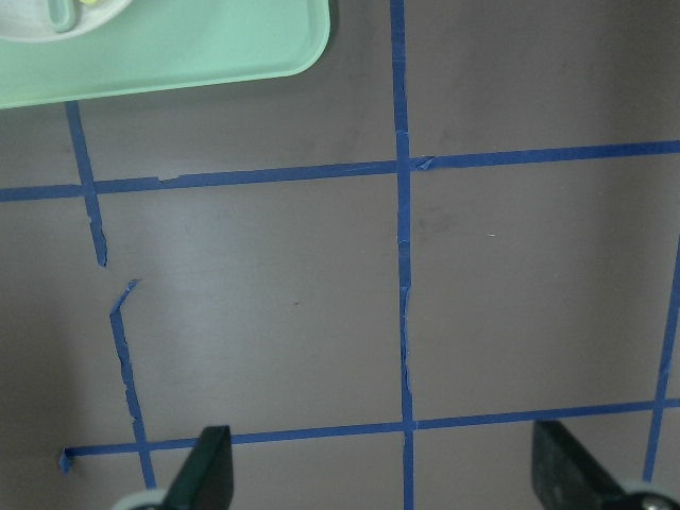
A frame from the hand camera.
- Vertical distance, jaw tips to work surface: 0.254 m
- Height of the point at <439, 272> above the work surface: 0.000 m
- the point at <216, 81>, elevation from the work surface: 0.016 m
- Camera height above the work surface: 0.388 m
